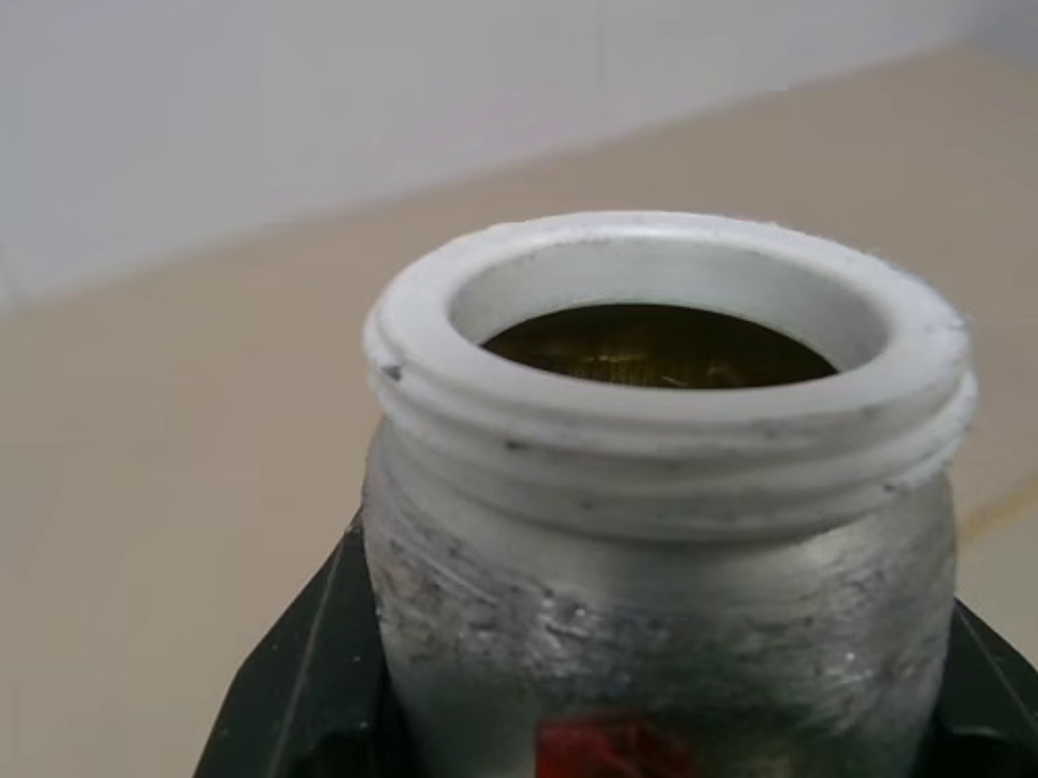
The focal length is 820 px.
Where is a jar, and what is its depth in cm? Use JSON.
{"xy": [715, 556], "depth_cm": 5.3}
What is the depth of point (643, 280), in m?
0.07
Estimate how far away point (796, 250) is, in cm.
6.6
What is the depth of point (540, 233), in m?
0.07
